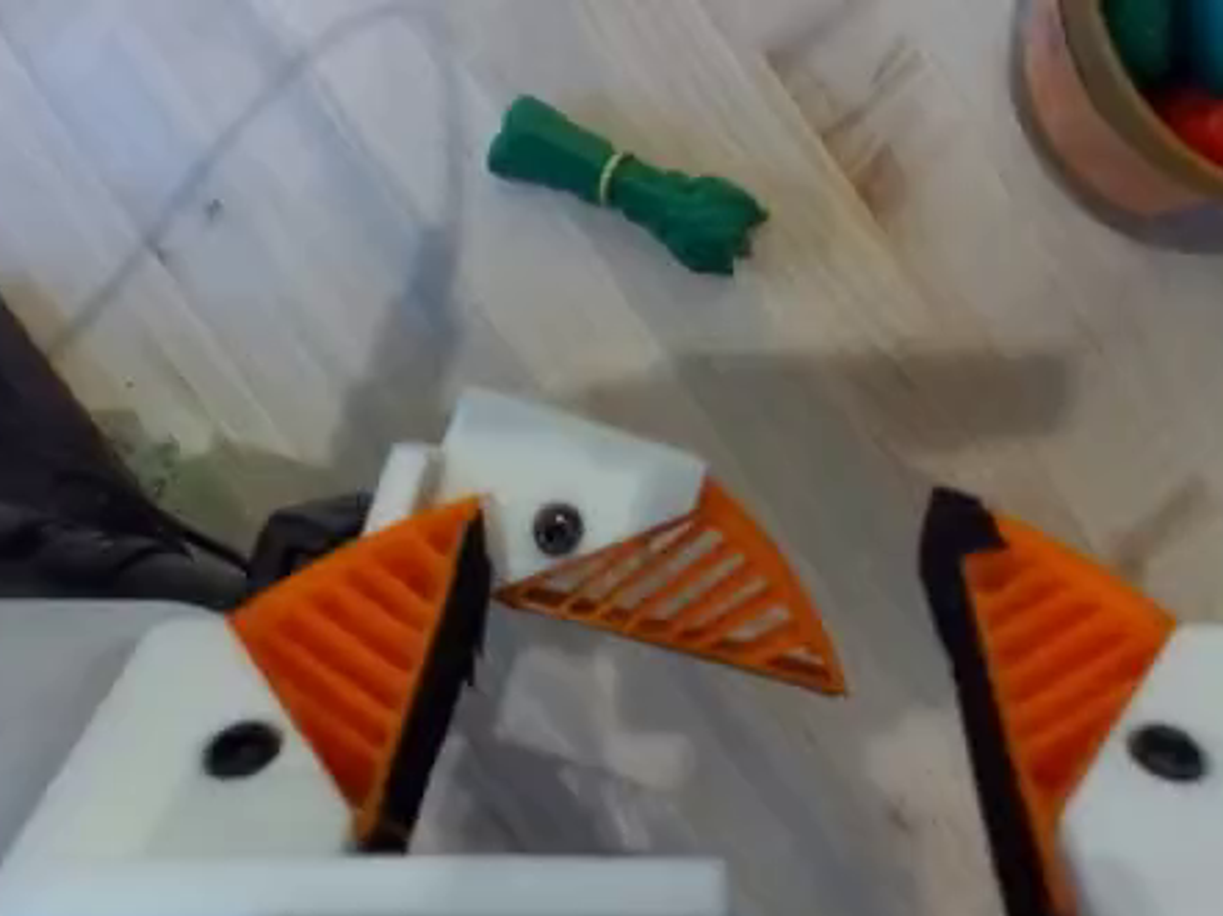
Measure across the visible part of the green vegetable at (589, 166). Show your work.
True size: about 9.5 cm
Opposite edges: (502, 124), (748, 243)
Size in pixels = sqrt((748 - 502)^2 + (243 - 124)^2) = 273 px
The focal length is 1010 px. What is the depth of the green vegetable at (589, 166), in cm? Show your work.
Distance = focal length * true size / size in pixels = 1010 * 9.5 / 273 = 35.1 cm
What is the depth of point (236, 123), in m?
0.378
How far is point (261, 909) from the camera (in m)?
0.117
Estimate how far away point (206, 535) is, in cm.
39.2
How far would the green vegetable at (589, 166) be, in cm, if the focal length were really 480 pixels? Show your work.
Distance = focal length * true size / size in pixels = 480 * 9.5 / 273 = 16.7 cm
